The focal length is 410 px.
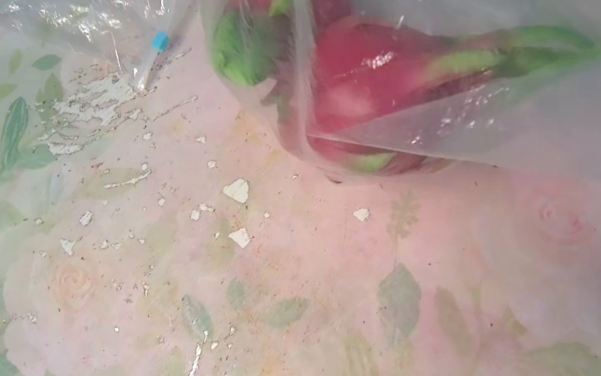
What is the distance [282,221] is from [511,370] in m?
0.187

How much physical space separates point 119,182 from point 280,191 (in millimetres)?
138

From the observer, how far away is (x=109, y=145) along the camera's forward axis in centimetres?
36.7

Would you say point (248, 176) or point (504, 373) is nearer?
point (504, 373)

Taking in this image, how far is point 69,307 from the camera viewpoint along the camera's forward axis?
33.4 centimetres

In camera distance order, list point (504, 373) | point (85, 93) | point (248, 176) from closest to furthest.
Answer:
point (504, 373)
point (248, 176)
point (85, 93)

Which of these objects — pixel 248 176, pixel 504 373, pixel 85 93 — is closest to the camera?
pixel 504 373

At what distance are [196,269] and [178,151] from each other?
9.5 centimetres

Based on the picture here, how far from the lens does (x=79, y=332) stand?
0.327m

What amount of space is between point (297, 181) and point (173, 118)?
123 mm

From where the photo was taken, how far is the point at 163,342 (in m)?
0.314

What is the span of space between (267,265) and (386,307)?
0.092 m

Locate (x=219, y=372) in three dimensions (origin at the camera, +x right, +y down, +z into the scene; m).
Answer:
(-0.056, 0.122, 0.301)

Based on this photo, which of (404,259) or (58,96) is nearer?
(404,259)

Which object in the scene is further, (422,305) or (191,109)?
(191,109)

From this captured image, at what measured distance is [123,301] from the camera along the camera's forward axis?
328 millimetres

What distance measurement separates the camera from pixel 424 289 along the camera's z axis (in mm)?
291

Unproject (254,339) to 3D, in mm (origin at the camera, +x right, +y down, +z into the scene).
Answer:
(-31, 102, 303)

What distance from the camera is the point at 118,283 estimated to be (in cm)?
33.2

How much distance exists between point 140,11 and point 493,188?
0.349m

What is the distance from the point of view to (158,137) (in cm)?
36.1

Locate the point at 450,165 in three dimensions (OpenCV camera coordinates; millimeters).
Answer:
(118, -16, 313)

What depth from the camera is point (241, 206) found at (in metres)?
0.332
